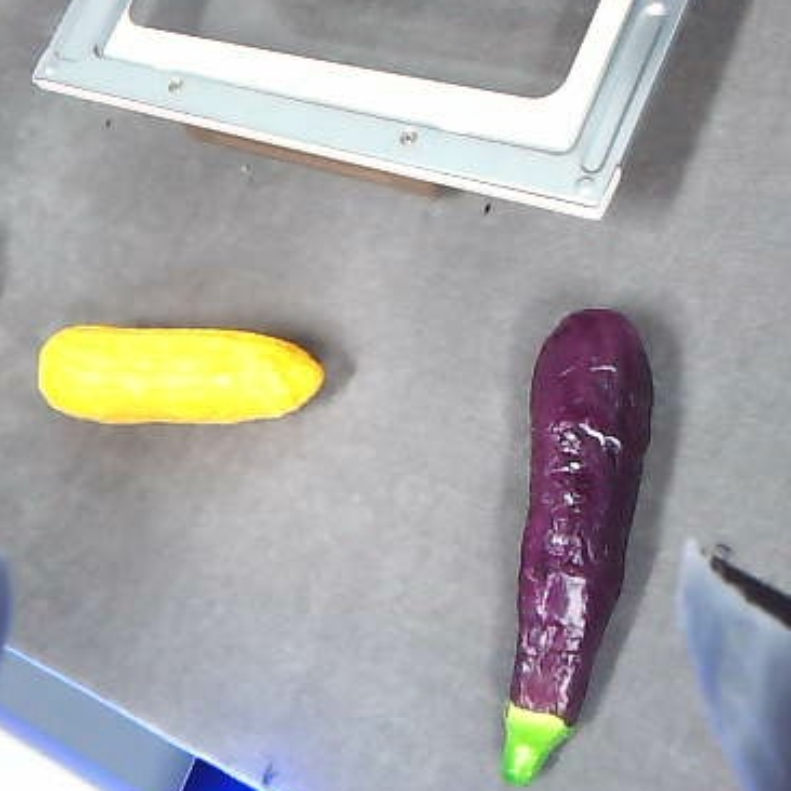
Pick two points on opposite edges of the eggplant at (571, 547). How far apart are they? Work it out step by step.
True size ≈ 3.5 cm
Edges: (522, 544), (625, 552)
Size in the image = √((625 - 522)² + (552 - 544)²) = 103 px
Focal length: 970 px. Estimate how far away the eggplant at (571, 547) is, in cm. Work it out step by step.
Depth = focal length · true size / size in the image = 970 · 3.5 / 103 = 33.0 cm
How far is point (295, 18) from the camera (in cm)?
48.3
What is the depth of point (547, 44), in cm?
42.8
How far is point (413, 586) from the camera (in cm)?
38.4
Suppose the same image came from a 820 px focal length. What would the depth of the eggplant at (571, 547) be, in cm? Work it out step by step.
Depth = focal length · true size / size in the image = 820 · 3.5 / 103 = 27.9 cm
